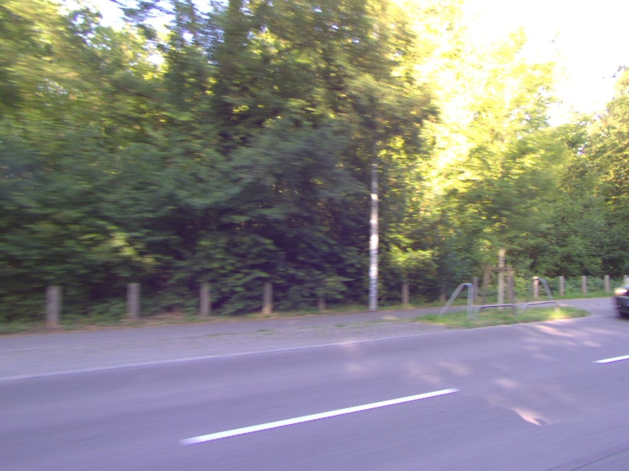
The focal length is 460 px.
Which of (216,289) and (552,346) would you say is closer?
(552,346)

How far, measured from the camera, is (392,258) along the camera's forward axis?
14576 mm

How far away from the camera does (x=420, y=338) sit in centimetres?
797

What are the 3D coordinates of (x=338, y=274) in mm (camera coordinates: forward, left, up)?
(12947, -678, -1051)

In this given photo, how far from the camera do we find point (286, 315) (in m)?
11.3

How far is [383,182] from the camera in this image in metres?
13.5

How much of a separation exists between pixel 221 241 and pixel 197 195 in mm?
1631

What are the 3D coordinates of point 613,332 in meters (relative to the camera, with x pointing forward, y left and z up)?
(8.63, -5.71, -1.78)

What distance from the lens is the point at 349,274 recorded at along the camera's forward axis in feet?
49.3

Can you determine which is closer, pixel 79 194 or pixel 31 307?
pixel 31 307

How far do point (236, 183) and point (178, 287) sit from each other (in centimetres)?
343

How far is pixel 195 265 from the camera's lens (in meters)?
11.3

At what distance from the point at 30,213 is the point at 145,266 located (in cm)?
282

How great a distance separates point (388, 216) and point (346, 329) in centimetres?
770

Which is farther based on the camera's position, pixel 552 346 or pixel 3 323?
pixel 3 323

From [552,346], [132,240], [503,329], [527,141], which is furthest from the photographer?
[527,141]

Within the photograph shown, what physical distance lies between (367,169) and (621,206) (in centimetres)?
2027

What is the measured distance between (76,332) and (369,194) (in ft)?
29.8

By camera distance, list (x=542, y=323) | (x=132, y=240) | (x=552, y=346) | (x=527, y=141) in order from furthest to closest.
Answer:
(x=527, y=141) → (x=132, y=240) → (x=542, y=323) → (x=552, y=346)

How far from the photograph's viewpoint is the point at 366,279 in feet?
47.3

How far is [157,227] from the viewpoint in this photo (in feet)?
35.9

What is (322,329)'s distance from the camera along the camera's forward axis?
350 inches

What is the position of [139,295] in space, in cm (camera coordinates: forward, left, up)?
(1139, 432, -145)
